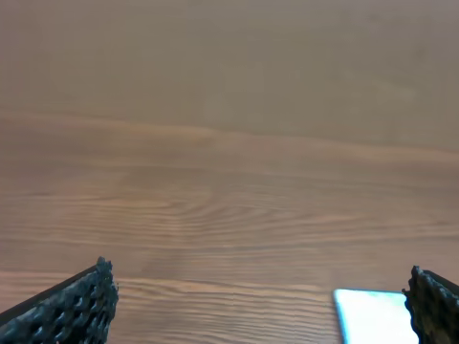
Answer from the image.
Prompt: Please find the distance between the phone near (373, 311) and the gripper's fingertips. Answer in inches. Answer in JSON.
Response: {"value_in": 8.9}

